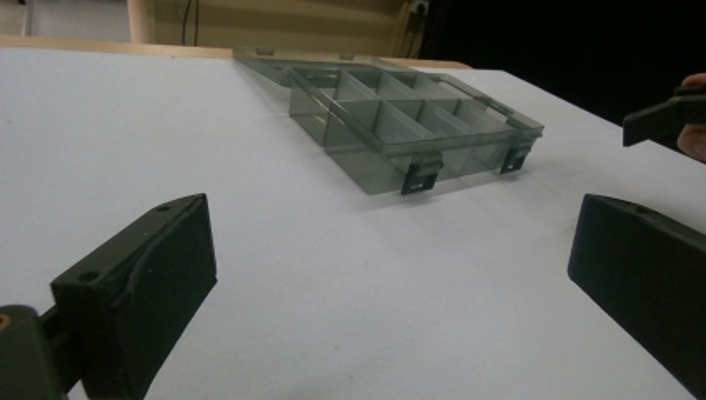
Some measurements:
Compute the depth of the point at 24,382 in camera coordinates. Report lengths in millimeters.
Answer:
43mm.
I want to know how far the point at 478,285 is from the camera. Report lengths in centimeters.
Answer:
20.4cm.
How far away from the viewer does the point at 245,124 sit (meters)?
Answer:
0.290m.
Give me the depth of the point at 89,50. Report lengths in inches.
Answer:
14.8in.
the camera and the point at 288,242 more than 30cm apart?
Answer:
Nope.
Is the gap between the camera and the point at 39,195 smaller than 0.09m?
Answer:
Nope.
